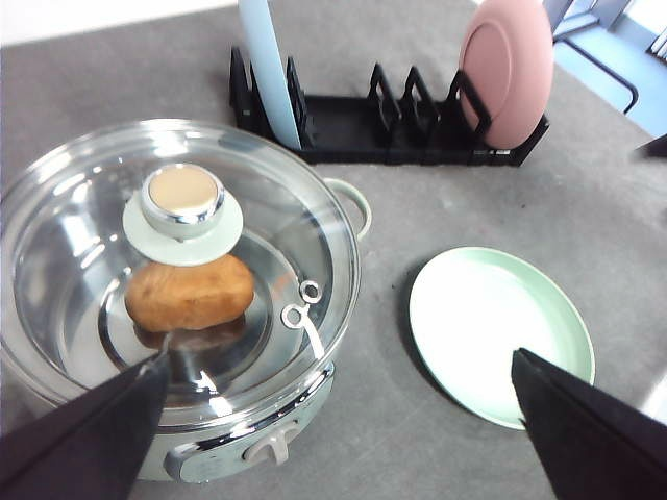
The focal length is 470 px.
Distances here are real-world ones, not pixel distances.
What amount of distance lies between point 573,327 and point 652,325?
0.13 metres

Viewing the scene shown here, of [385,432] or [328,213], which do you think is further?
[385,432]

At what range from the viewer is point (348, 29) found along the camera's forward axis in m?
0.82

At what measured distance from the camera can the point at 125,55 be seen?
64.0cm

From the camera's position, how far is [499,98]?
590 mm

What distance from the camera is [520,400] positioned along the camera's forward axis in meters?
0.10

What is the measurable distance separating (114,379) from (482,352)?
0.45 m

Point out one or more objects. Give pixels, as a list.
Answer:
- glass lid [178, 271]

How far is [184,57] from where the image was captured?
0.67 m

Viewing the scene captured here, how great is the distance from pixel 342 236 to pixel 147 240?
144 millimetres

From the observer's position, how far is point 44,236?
0.33 m

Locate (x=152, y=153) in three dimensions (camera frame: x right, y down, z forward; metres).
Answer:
(-0.155, -0.077, 0.380)

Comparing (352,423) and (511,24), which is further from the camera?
(511,24)

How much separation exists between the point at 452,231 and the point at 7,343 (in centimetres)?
46.6

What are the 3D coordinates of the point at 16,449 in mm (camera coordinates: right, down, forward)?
(-49, 30, 70)

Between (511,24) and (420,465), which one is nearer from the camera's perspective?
(420,465)

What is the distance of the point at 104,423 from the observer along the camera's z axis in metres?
0.08

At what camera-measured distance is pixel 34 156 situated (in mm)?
508
